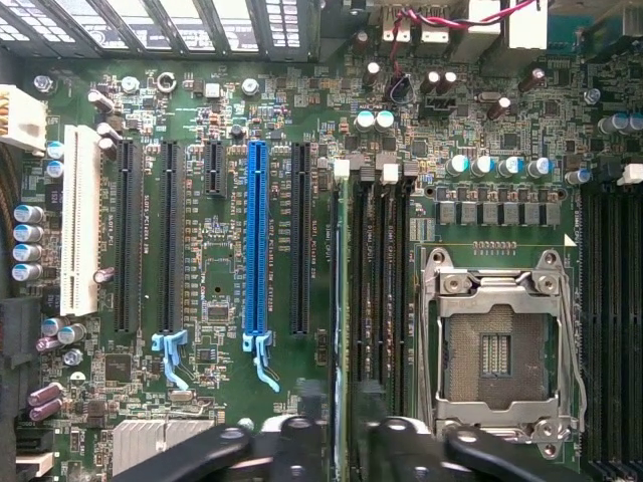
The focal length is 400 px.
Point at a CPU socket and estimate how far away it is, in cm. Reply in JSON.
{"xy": [498, 351], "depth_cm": 19.6}
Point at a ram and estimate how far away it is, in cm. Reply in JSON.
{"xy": [342, 301], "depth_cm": 18.9}
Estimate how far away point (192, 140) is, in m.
0.195
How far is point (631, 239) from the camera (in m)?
0.198
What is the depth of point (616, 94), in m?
0.202
